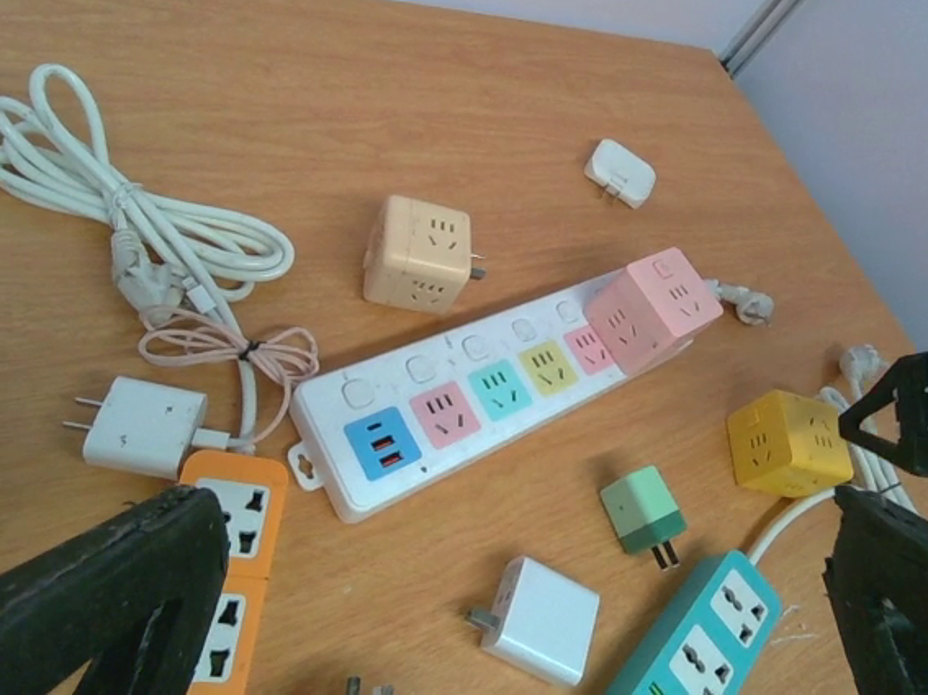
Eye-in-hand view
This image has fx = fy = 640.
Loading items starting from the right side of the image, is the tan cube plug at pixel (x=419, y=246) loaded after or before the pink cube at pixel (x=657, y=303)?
after
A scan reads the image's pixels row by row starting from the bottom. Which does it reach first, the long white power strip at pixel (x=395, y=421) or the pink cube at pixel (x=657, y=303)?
the long white power strip
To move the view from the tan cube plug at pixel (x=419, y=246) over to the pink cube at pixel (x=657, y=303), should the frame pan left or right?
right
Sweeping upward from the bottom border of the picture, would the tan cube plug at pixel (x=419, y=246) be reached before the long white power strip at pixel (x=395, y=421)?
no
